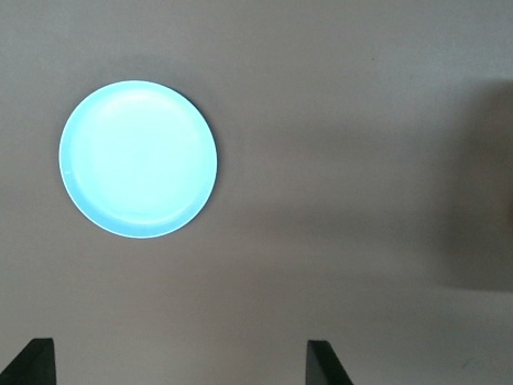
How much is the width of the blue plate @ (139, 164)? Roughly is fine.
Somewhere near 18 cm.

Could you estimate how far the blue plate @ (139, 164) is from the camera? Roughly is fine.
51 cm from the camera.

